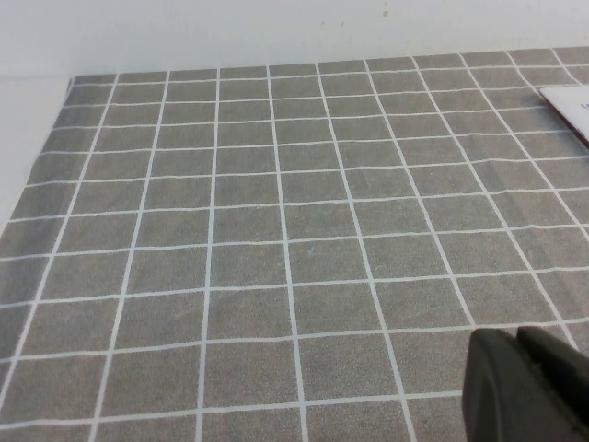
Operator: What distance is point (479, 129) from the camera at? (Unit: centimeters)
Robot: about 49 cm
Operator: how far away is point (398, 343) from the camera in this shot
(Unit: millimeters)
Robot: about 308 mm
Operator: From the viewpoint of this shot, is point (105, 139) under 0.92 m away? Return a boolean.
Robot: true
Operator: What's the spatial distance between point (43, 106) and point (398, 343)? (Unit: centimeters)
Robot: about 41 cm
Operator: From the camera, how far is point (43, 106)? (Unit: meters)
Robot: about 0.53 m
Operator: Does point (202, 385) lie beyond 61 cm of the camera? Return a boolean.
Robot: false
